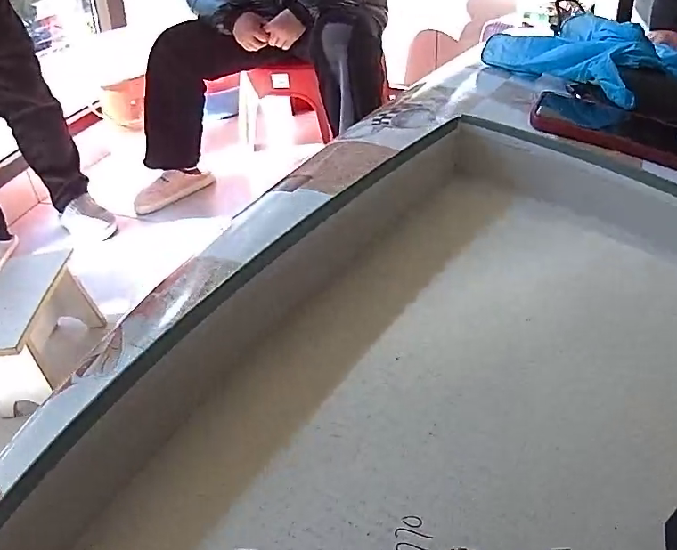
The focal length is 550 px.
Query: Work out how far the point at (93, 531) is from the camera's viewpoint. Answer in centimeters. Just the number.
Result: 13.8
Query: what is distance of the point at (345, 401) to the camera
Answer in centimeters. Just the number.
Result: 17.4
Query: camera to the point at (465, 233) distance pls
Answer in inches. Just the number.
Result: 9.9
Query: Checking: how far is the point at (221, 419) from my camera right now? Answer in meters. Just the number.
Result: 0.171
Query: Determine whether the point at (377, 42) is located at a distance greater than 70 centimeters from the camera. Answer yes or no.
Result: yes
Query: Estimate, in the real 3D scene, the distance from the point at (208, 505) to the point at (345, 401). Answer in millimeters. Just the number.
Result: 55
